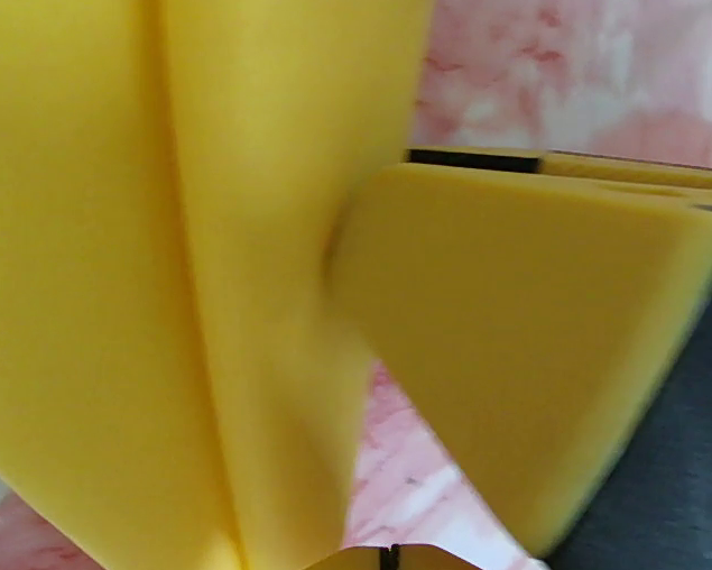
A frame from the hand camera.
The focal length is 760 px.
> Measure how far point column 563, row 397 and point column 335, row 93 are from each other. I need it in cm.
About 4.6 cm, straight-line.
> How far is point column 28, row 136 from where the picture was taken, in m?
0.067 m from the camera.
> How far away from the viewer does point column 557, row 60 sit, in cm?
13.3 cm from the camera.
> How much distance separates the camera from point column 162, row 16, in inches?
Roughly 2.9 in.
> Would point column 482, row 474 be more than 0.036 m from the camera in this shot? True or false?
True.
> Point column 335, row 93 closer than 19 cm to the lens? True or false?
True.
